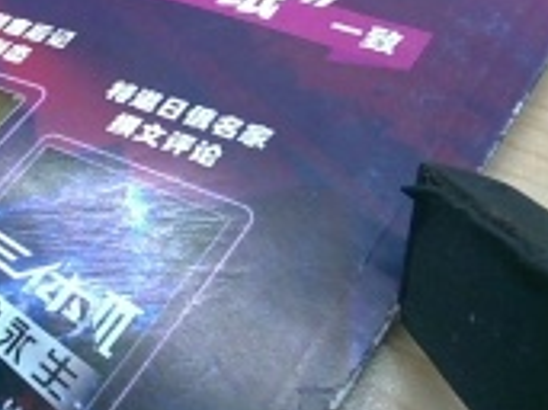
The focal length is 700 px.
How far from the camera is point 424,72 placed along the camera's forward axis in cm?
13.2

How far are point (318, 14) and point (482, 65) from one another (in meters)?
0.031

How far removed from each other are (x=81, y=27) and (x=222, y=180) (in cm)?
4.7

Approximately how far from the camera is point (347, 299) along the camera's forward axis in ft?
0.371

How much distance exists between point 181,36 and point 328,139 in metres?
0.036

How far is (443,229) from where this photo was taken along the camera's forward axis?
0.290 feet

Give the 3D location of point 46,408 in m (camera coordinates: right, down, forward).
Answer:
(-0.034, 0.031, 0.103)

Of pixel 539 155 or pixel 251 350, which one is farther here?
pixel 539 155

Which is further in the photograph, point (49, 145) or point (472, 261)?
point (49, 145)

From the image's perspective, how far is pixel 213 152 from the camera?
0.405 ft

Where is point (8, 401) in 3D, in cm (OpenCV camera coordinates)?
(-4.1, 3.1, 10.3)

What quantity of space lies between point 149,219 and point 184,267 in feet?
0.035

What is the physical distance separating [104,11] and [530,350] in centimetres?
10.2

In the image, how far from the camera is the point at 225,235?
0.382 feet

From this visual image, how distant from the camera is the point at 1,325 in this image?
4.26 inches

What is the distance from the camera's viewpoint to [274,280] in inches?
4.47

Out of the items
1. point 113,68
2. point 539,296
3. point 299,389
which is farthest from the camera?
point 113,68

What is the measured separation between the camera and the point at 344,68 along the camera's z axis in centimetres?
13.2

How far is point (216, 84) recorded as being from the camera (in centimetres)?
13.0

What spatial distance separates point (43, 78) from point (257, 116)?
0.141 ft

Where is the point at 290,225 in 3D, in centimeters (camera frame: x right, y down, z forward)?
(0.2, 0.3, 11.8)

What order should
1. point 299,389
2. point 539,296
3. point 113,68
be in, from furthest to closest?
point 113,68 > point 299,389 > point 539,296

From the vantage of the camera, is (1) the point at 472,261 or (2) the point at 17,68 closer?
(1) the point at 472,261
